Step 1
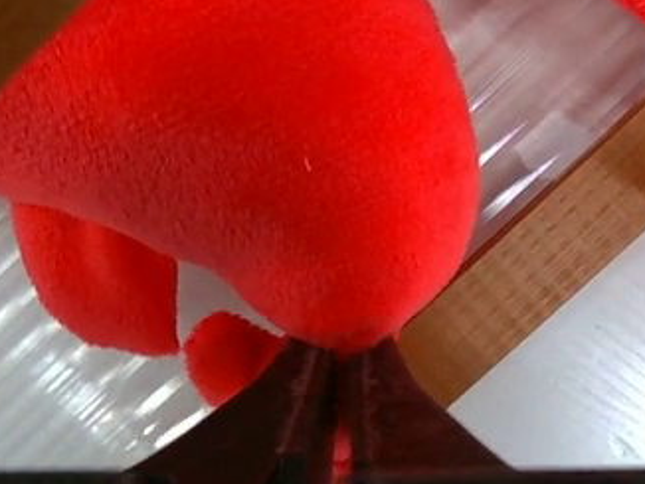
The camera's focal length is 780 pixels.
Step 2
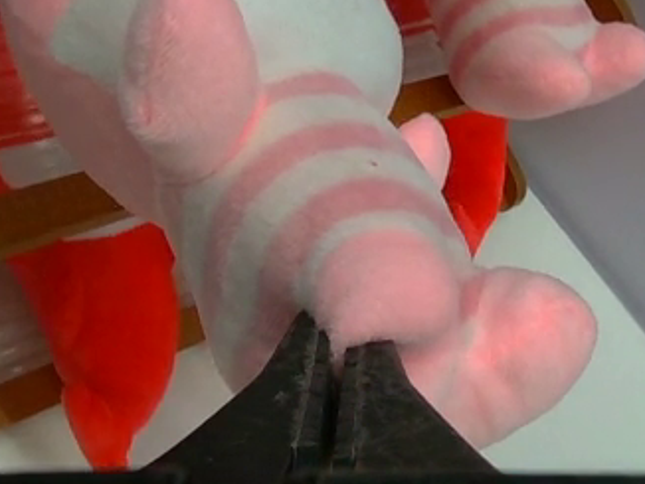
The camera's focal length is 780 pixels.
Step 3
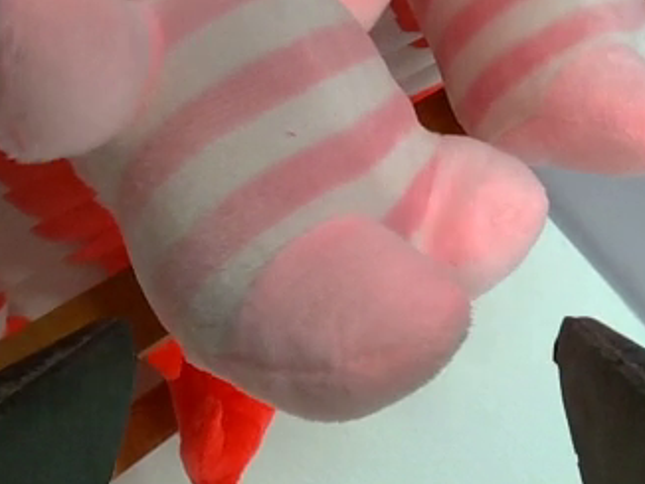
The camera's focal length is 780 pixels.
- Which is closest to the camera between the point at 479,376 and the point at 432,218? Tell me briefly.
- That would be the point at 432,218.
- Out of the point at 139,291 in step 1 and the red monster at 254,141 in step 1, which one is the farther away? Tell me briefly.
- The point at 139,291 in step 1, I'd say.
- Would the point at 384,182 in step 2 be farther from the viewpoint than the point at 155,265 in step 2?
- no
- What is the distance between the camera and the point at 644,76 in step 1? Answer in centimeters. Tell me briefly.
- About 17.3cm from the camera.
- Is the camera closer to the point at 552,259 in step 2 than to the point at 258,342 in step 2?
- no
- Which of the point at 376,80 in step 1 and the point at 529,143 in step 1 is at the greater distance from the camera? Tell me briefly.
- It would be the point at 529,143 in step 1.
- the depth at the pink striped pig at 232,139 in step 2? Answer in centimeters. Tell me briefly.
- 14.5cm.
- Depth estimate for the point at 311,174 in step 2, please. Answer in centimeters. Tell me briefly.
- 14.1cm from the camera.
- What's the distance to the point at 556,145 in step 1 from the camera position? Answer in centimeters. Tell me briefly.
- Somewhere near 17.8cm.
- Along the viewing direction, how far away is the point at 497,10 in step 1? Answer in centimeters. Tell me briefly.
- It's about 18.0cm away.
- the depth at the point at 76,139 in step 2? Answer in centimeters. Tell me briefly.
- About 17.9cm.
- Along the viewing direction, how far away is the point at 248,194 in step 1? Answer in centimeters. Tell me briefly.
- Approximately 12.1cm.
